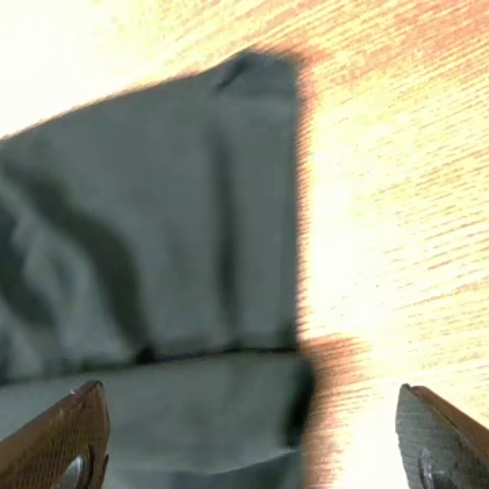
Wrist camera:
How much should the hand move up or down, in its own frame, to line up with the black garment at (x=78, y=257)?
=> Down 44 mm.
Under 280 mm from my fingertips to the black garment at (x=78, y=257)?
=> Yep.
